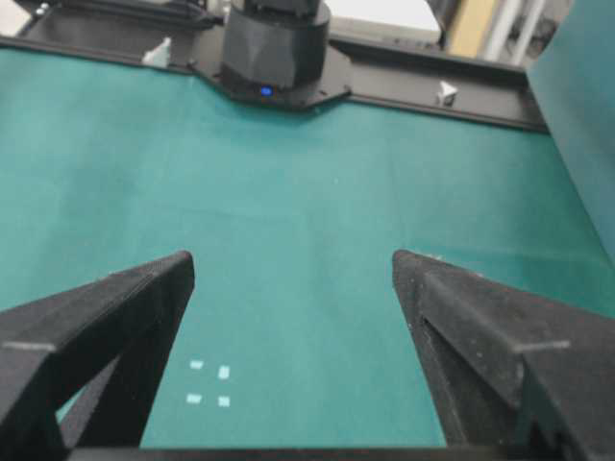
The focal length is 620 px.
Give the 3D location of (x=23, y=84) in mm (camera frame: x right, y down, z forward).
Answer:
(-296, -164, 663)

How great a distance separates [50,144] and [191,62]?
0.199 meters

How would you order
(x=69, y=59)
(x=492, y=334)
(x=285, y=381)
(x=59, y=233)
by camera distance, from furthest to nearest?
1. (x=69, y=59)
2. (x=59, y=233)
3. (x=285, y=381)
4. (x=492, y=334)

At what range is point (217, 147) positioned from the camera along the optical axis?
63.6 centimetres

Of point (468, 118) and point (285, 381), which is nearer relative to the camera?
point (285, 381)

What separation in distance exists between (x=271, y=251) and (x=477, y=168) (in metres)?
0.278

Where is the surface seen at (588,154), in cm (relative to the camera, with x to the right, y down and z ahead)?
(30.8, -9.2, 67.0)

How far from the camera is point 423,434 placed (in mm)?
425

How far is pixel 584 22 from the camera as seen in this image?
0.723 metres

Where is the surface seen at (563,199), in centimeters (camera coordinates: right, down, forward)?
(28.1, -4.3, 67.0)

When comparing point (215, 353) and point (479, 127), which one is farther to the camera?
point (479, 127)

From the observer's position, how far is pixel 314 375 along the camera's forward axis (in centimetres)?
44.8

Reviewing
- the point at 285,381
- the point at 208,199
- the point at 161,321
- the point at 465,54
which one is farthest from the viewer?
the point at 465,54

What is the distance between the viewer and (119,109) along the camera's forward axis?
2.155 feet

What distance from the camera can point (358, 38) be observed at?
2.744 ft

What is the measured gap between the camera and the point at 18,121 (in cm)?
61.4

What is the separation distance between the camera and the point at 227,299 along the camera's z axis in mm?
488

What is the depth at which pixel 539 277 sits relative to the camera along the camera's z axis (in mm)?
570

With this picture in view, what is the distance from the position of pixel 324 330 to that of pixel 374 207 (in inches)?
6.66

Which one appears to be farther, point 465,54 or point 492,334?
point 465,54

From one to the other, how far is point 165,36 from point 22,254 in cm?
40.6

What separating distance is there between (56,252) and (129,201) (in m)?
0.085

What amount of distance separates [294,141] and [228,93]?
9.5 centimetres
